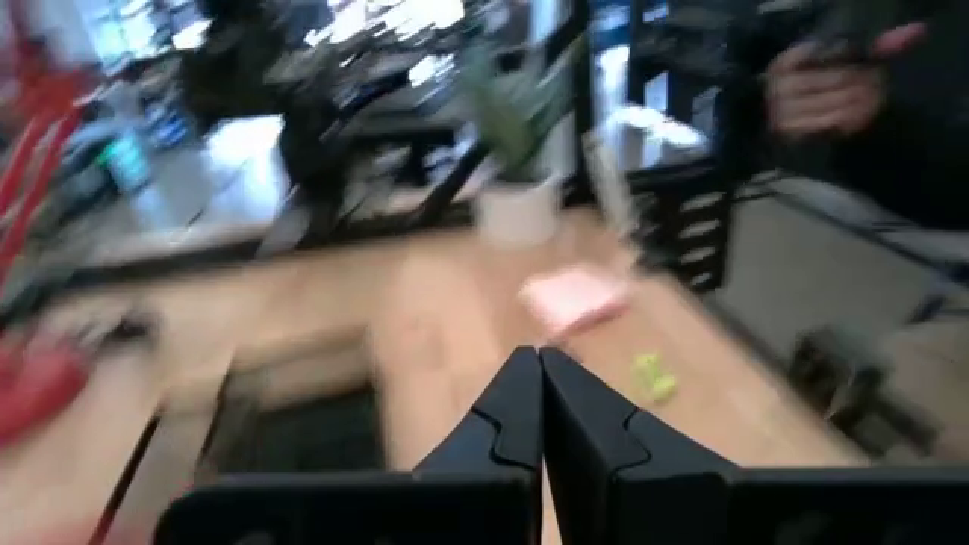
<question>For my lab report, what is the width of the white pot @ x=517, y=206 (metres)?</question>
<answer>It's about 0.101 m across.</answer>
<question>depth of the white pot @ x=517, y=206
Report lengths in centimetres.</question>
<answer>Its depth is about 56.6 cm.</answer>
